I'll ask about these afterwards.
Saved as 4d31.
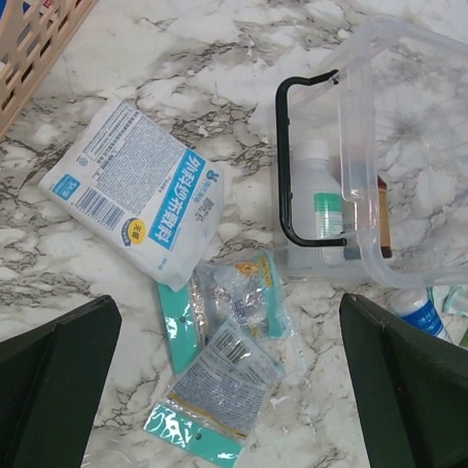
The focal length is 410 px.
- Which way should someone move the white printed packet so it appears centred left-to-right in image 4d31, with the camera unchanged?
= right
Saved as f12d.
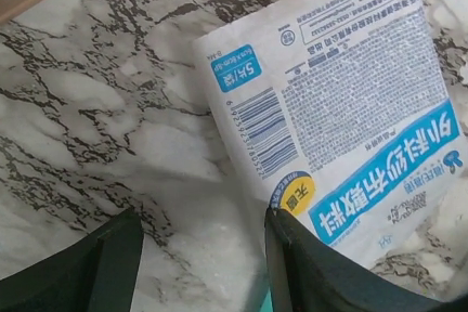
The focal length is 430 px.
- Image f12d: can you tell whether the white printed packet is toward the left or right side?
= right
